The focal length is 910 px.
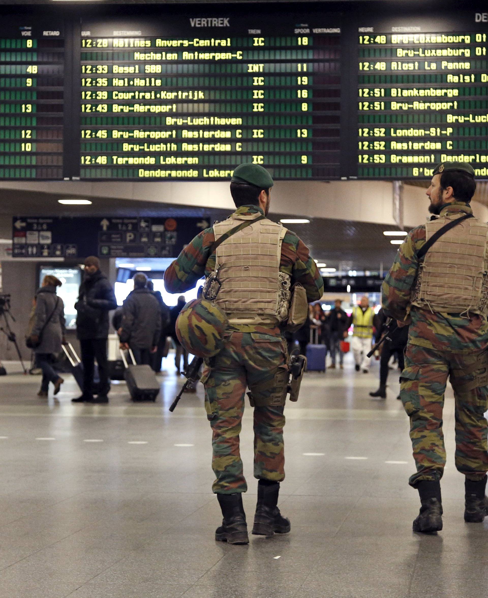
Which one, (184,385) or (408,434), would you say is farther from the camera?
(408,434)

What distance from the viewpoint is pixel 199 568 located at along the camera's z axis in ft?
12.3

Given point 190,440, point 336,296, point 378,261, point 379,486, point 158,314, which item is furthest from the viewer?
point 336,296

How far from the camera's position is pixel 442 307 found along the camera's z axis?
4609mm

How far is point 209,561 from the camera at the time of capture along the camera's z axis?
12.7 ft

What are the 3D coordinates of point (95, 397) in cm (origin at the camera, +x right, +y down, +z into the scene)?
(-210, 139, 1287)

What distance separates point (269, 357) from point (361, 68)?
541 centimetres

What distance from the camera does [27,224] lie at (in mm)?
16281

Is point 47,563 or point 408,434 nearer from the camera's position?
point 47,563

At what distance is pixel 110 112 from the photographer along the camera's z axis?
30.1 ft

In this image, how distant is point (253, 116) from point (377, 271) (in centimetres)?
2844

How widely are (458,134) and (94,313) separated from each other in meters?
5.07

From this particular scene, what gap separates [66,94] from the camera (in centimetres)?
923

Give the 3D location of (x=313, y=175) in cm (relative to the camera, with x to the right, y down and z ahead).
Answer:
(69, -124, 911)

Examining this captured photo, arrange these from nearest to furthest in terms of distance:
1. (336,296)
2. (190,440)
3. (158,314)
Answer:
(190,440) < (158,314) < (336,296)

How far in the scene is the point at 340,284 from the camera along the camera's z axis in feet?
113

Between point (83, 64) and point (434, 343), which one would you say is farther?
point (83, 64)

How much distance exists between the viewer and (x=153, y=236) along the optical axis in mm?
15844

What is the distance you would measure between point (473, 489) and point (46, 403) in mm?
7825

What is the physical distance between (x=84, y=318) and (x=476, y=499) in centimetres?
748

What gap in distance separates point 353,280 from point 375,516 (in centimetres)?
3001

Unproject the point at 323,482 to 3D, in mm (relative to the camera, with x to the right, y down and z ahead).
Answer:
(520, 1201, 5953)

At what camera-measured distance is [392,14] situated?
8.89m
